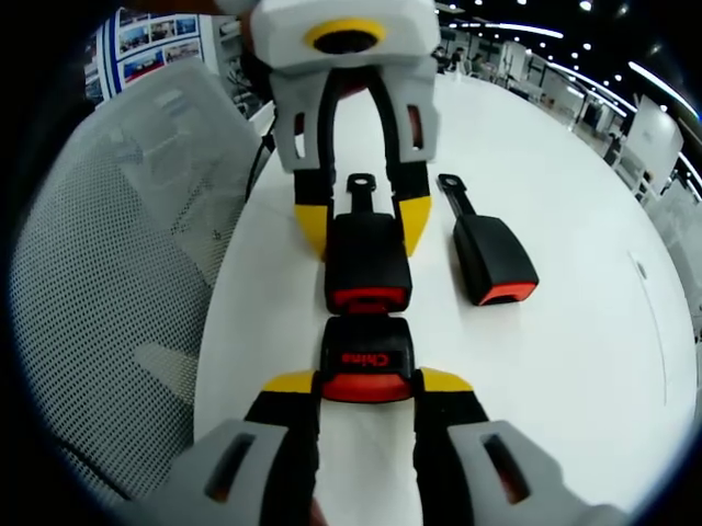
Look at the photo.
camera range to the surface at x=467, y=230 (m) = 0.156
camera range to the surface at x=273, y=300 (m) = 0.152
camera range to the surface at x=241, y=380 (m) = 0.120
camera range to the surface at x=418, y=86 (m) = 0.095
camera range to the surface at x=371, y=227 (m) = 0.153
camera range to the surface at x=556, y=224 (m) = 0.204
